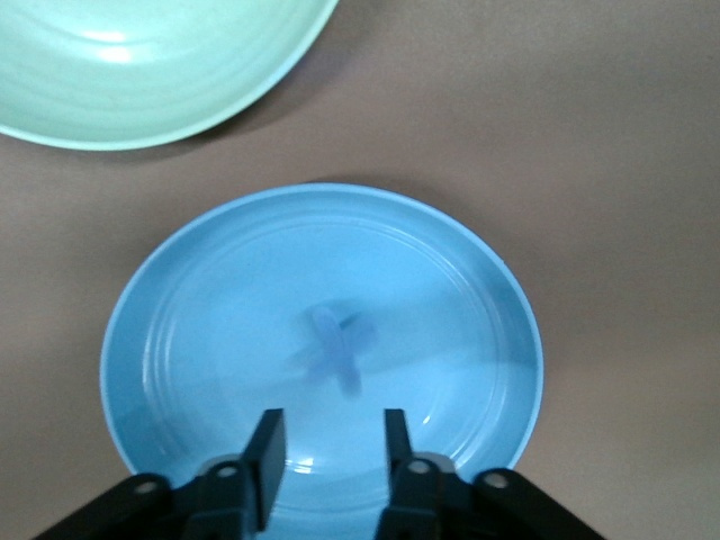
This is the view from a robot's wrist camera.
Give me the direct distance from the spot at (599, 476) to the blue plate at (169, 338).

Approx. 10.1 in

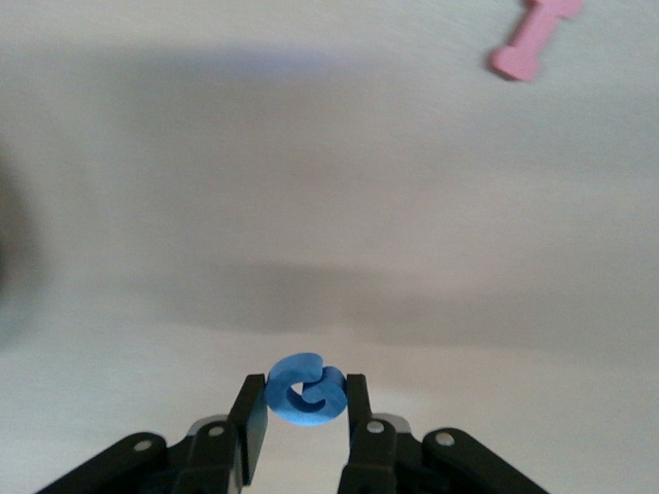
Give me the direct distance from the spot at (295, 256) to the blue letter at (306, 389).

Approx. 2.9 in

